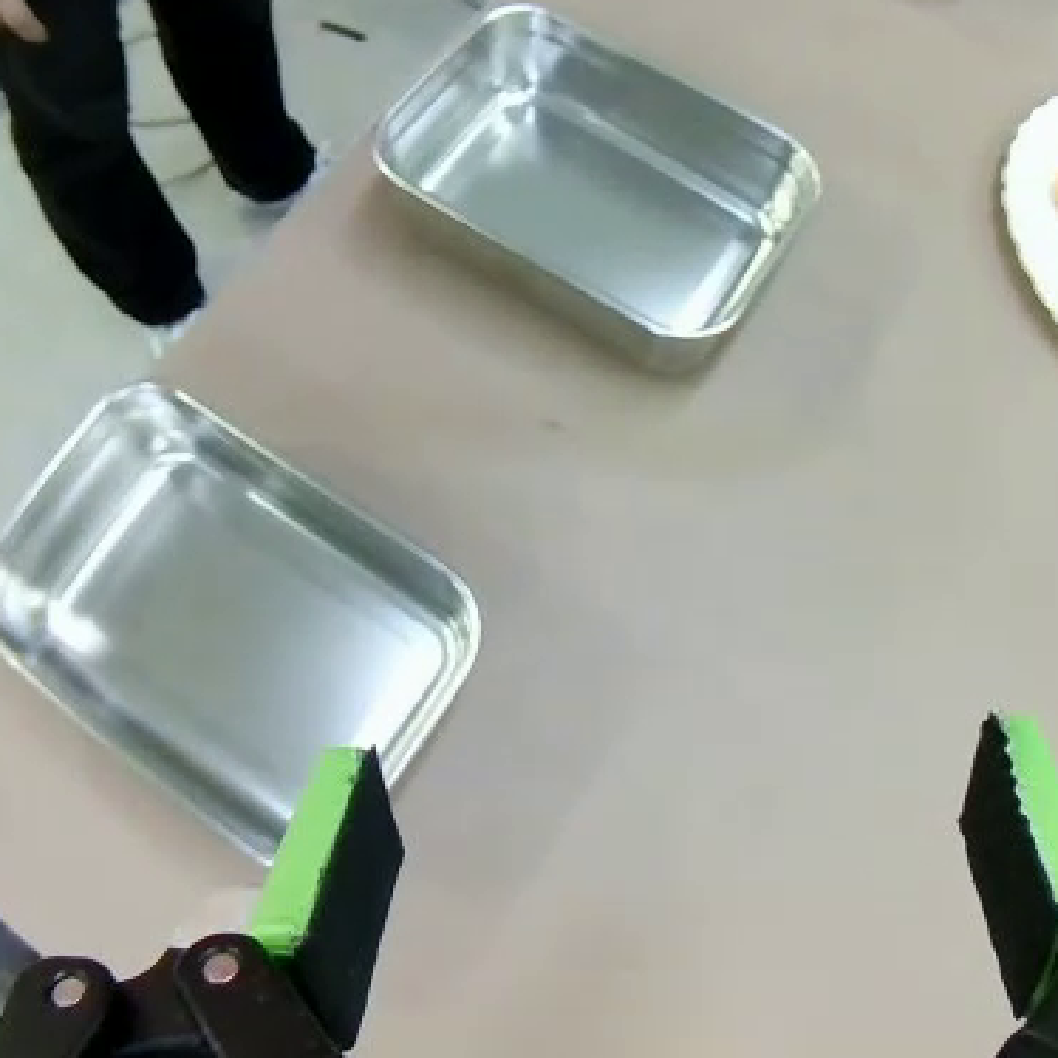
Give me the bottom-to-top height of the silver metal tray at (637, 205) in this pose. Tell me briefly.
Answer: I'd say 0.051 m.
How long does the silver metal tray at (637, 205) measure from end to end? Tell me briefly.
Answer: Looks like 0.188 m.
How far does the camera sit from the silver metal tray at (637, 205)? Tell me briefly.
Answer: The silver metal tray at (637, 205) sits about 0.497 m away.
